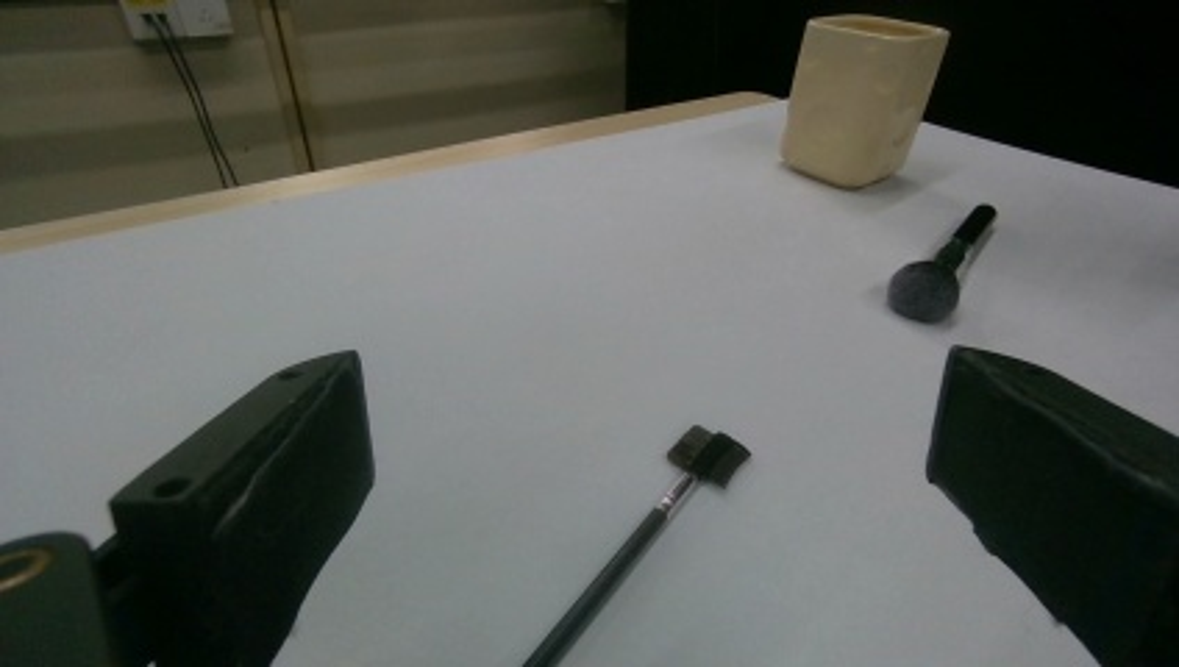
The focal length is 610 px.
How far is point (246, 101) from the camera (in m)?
1.304
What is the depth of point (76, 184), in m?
1.175
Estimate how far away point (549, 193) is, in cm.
43.5
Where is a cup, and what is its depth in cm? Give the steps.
Location: (868, 56)
Opposite edges: (794, 83), (921, 115)
Apparent size = √((921 − 794)² + (115 − 83)²) = 131 px
True size ≈ 9.6 cm
Depth = focal length × true size ÷ apparent size = 610 × 9.6 ÷ 131 = 44.7 cm
